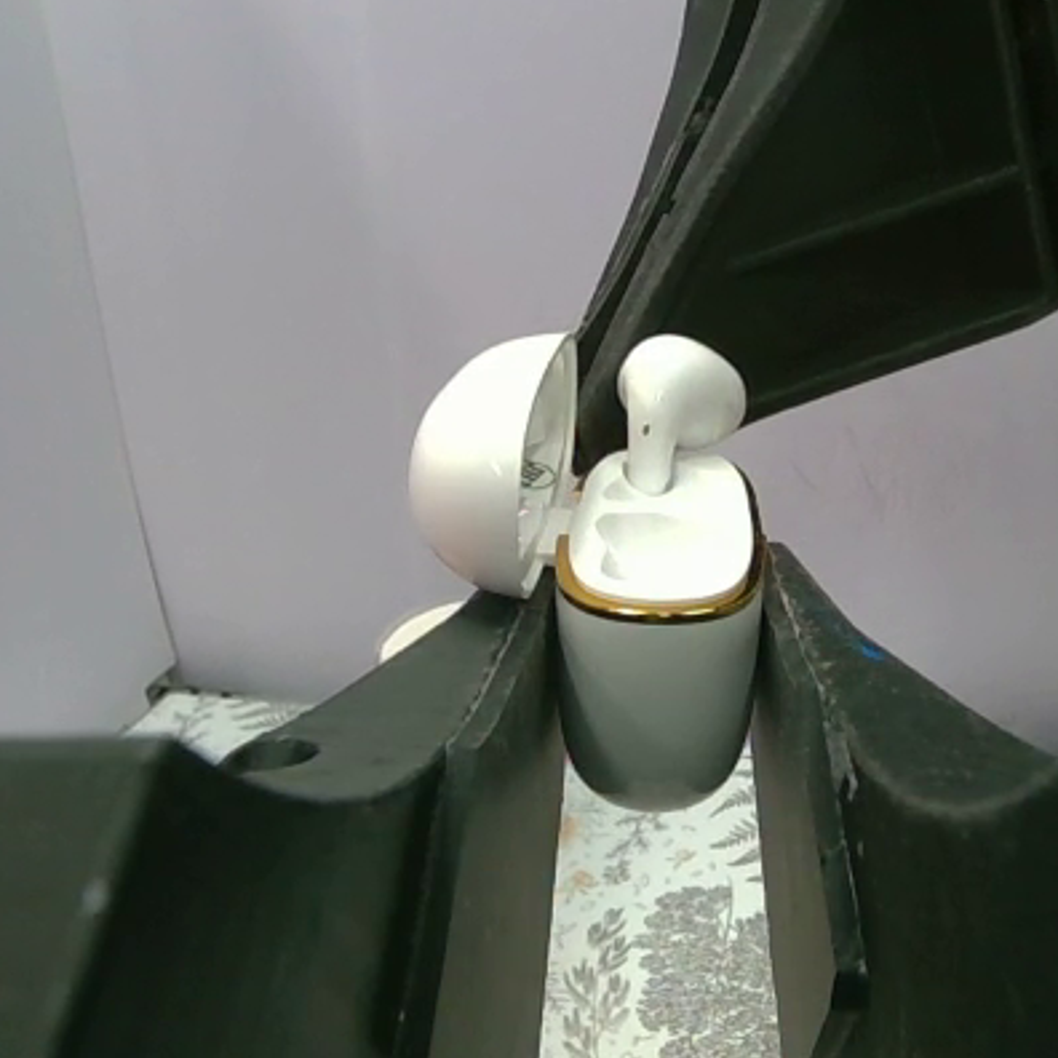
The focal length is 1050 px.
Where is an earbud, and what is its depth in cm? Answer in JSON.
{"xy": [682, 394], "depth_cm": 13.3}
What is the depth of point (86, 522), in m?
0.807
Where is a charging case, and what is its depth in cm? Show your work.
Position in the image: (658, 575)
Edges: (484, 352), (742, 748)
Apparent size = √((742 − 484)² + (748 − 352)²) = 473 px
Physical size ≈ 5.3 cm
Depth = focal length × physical size ÷ apparent size = 1050 × 5.3 ÷ 473 = 11.8 cm
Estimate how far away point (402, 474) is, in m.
0.807
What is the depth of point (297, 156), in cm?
73.7
